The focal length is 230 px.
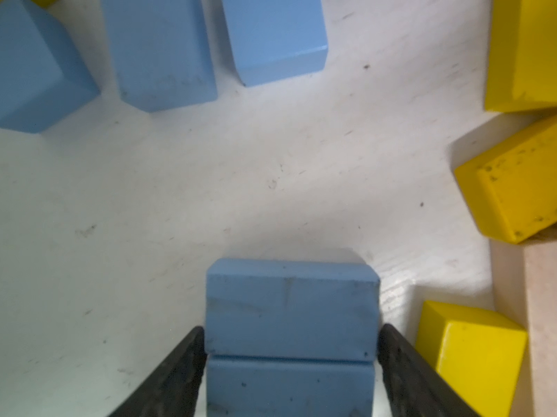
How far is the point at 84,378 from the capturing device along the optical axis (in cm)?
10.6

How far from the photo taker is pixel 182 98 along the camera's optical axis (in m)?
0.09

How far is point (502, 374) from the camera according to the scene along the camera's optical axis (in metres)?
0.08

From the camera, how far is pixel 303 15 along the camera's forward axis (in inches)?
2.81

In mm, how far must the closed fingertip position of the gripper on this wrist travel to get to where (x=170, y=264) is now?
57

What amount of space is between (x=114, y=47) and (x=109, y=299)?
0.288 ft

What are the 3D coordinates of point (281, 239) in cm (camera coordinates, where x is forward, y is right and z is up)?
(9.3, 0.1, -1.1)

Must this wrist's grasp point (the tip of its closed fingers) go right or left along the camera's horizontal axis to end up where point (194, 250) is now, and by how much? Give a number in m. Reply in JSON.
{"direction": "left", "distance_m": 0.040}

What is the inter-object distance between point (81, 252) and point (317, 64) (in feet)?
0.37

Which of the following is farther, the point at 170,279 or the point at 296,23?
the point at 170,279

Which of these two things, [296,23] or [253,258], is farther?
[253,258]

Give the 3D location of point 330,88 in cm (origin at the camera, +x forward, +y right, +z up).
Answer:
(8.6, 2.0, 4.2)

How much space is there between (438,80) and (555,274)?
2.95 inches

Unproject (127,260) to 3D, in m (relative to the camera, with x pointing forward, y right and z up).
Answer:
(0.099, -0.060, -0.020)

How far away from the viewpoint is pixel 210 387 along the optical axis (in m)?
0.08

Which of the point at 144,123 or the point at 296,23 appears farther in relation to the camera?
the point at 144,123

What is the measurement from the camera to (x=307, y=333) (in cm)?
7.9

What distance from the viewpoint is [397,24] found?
0.270 ft

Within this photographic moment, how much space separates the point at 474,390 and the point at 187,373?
10.0 centimetres

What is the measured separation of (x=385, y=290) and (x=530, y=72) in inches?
3.37

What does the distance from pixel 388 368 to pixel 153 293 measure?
95 mm

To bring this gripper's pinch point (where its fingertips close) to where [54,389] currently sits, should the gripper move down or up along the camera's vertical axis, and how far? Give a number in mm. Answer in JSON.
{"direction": "down", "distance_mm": 23}

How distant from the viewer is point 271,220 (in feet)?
0.30

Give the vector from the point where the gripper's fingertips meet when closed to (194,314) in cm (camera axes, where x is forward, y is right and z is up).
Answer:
(0.3, -4.1, 0.9)

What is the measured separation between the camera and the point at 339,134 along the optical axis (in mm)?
88
